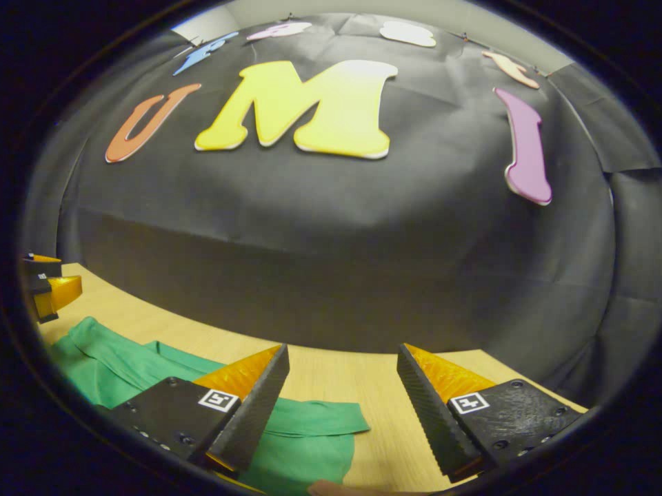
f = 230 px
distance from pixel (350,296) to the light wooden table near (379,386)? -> ~15.7 centimetres
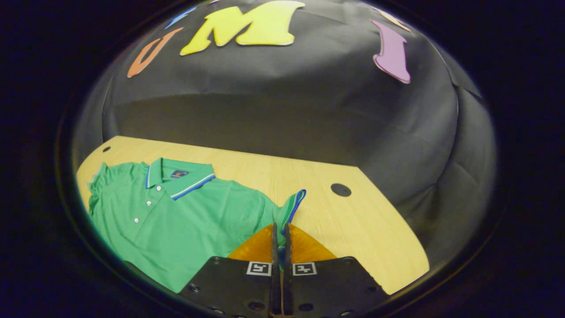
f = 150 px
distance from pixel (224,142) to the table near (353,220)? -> ~38.5 centimetres
